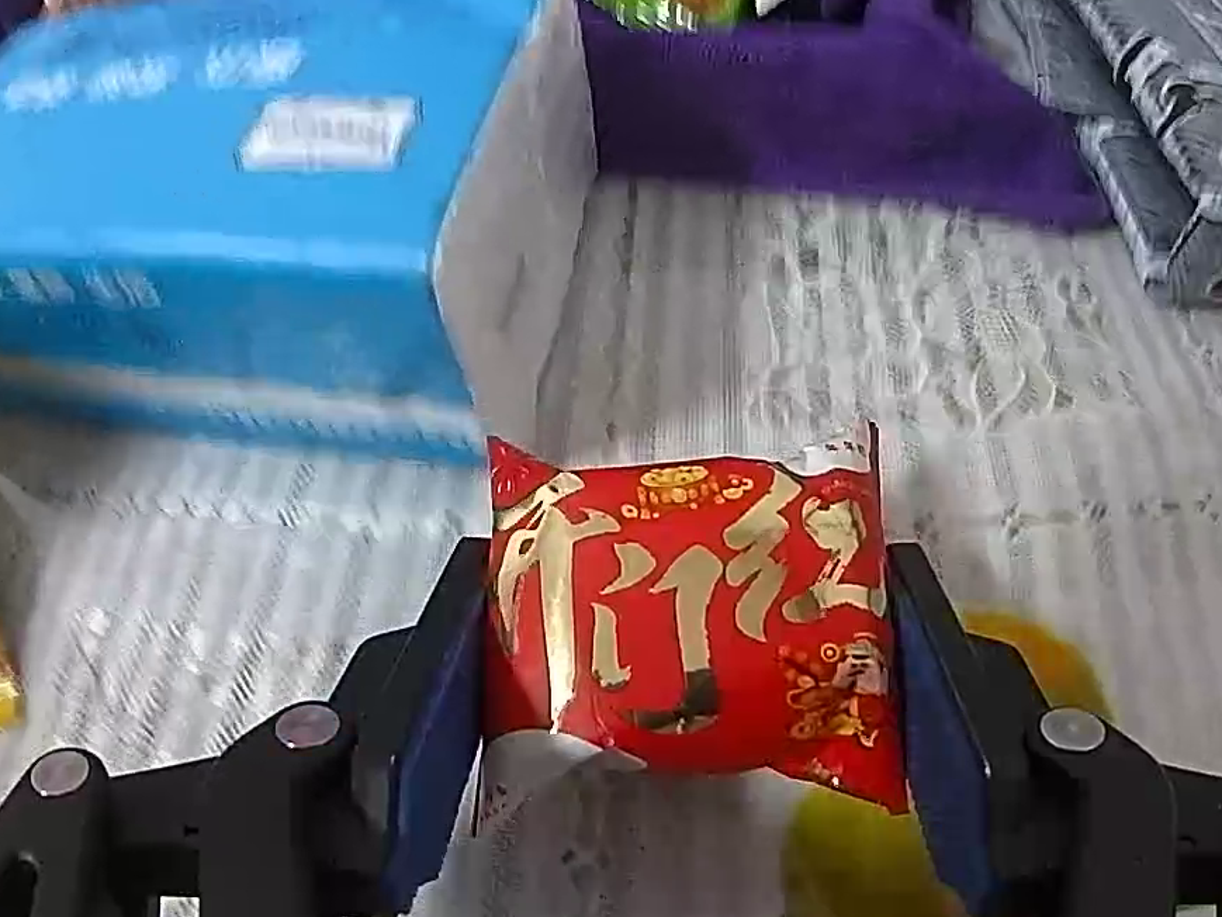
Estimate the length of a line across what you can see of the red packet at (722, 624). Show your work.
True size ≈ 4.7 cm
Edge pixels: (492, 631), (889, 619)
Size in the image = √((889 - 492)² + (631 - 619)²) = 397 px
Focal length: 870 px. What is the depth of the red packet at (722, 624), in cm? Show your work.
Distance = focal length · true size / size in the image = 870 · 4.7 / 397 = 10.3 cm
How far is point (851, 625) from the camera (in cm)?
9.5
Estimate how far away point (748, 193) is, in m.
0.196
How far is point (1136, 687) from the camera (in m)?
0.116
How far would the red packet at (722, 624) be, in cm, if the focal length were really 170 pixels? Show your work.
Distance = focal length · true size / size in the image = 170 · 4.7 / 397 = 2.0 cm
